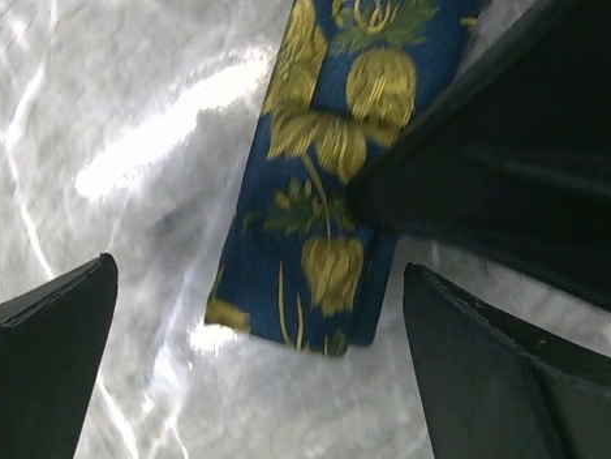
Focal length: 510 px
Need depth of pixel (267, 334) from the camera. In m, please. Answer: 0.138
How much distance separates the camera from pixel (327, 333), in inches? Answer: 5.4
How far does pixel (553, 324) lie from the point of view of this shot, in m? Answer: 0.169
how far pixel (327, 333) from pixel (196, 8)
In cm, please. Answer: 10.0
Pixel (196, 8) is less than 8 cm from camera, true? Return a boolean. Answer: False
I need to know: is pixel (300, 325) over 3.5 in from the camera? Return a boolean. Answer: True
